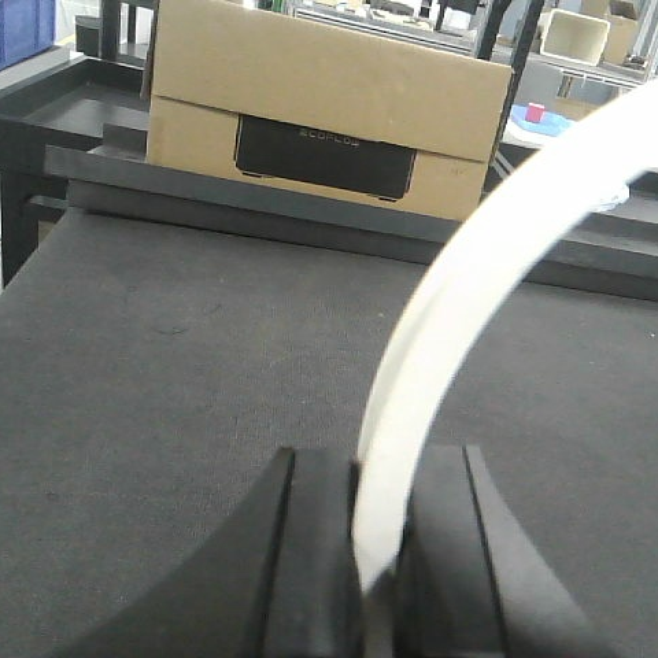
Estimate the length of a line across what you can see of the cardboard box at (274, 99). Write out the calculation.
Real size: about 44.9 cm
Edge pixels: (153, 75), (492, 142)
Apparent size = sqrt((492 - 153)^2 + (142 - 75)^2) = 346 px
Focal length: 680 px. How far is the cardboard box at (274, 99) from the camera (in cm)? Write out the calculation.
Distance from the camera = focal length * real size / apparent size = 680 * 44.9 / 346 = 88.2 cm
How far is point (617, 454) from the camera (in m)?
0.68
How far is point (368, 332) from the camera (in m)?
0.78
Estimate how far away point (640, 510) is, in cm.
61.2
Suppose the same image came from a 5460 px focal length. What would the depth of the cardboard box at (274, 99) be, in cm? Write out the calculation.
Distance from the camera = focal length * real size / apparent size = 5460 * 44.9 / 346 = 708.5 cm
